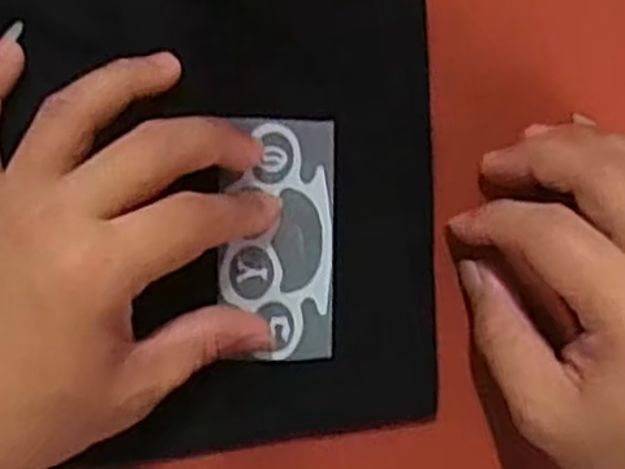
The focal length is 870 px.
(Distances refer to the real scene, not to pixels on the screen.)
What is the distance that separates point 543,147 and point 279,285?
110 mm

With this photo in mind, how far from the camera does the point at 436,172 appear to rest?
339 mm

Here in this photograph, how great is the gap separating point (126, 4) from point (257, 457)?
0.177 metres

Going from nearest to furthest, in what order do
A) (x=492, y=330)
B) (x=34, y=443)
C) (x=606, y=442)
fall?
(x=34, y=443)
(x=606, y=442)
(x=492, y=330)

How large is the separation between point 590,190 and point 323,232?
96 mm

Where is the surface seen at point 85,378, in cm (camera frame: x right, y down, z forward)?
(-7.0, 4.4, 26.4)

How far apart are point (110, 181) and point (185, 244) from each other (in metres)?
0.031

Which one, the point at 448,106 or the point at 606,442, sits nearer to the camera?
the point at 606,442

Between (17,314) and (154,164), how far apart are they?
0.067 m

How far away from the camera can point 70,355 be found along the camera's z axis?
0.258m

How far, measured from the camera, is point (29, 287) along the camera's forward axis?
0.251 metres

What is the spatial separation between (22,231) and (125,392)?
0.203ft

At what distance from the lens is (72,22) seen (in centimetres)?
32.0

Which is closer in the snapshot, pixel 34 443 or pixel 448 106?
pixel 34 443

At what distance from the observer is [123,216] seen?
0.883ft

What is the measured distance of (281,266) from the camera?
328mm

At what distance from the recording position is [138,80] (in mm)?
306

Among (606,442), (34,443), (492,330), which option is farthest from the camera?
(492,330)

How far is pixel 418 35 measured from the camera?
33.9 centimetres

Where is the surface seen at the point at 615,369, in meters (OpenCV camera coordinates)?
(0.096, 0.043, 0.280)

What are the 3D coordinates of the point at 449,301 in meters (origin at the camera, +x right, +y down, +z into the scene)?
(0.053, 0.026, 0.335)

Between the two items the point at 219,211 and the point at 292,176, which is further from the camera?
the point at 292,176

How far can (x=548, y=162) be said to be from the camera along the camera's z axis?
0.315m
